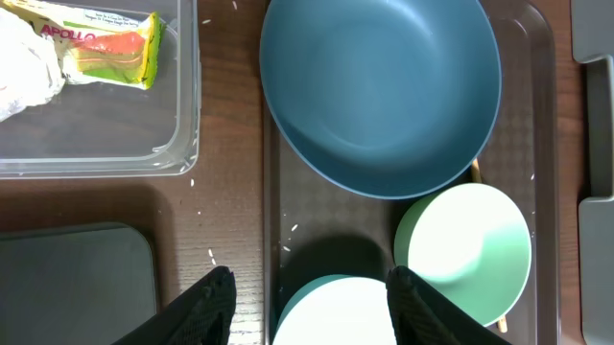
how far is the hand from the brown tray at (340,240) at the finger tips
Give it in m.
Approximately 0.184 meters.
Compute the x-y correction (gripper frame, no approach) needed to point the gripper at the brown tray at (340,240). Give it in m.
It's 0.028 meters to the right and 0.102 meters down.
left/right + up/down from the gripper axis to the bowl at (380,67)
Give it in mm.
The alignment correction needed for the bowl at (380,67) in the end effector's frame is 66 millimeters to the right and 33 millimeters up.
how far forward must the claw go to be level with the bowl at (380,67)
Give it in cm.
The bowl at (380,67) is 22.9 centimeters ahead.
